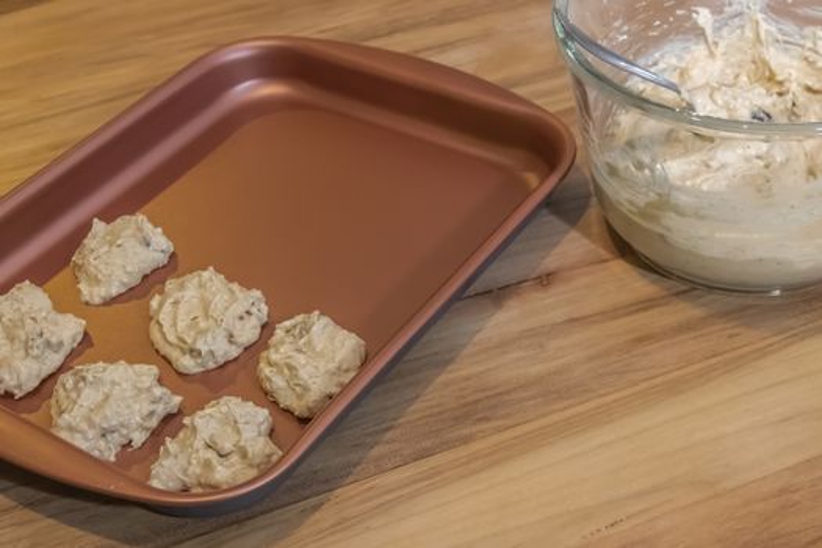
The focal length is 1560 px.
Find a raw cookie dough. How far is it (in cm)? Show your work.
Location: (216, 448)
Endpoints: (149, 481), (270, 421)
Size in the image = sqrt((270 - 149)^2 + (481 - 421)^2) = 135 px
Actual size: about 6.2 cm
Depth = focal length * actual size / size in the image = 1560 * 6.2 / 135 = 71.6 cm
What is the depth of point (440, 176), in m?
0.875
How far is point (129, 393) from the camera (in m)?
0.743
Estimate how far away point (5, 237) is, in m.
0.835
